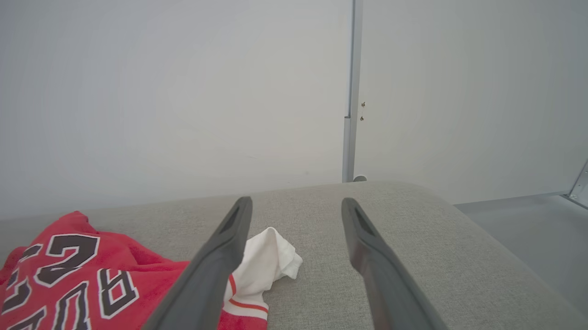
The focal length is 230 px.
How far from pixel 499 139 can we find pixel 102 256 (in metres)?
0.998

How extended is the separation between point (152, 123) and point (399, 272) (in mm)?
601

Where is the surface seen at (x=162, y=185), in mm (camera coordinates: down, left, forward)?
(8, 345, 584)

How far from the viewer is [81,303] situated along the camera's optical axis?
166 mm

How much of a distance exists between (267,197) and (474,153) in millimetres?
702

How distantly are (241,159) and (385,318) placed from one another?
0.554 metres

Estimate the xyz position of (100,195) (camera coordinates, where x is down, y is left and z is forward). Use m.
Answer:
(0.033, 0.504, 0.571)

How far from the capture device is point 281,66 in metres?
0.516

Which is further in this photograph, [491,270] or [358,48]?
[358,48]

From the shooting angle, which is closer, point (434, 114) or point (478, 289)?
point (478, 289)

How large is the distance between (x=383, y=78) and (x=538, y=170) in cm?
69.2

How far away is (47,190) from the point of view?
54.6cm

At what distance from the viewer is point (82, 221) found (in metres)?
0.296

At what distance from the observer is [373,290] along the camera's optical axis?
2.86 inches

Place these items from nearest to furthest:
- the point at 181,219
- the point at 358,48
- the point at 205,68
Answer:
the point at 181,219 < the point at 205,68 < the point at 358,48

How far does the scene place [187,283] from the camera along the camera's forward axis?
2.48 inches

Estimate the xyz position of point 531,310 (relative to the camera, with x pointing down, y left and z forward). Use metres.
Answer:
(0.126, -0.233, 0.208)

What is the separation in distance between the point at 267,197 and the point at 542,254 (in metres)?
0.986

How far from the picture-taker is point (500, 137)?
2.291 feet

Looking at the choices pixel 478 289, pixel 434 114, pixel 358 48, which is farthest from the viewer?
pixel 434 114

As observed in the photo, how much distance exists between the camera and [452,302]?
0.219m

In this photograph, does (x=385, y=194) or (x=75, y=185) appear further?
(x=75, y=185)

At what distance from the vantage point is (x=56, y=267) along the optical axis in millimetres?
198
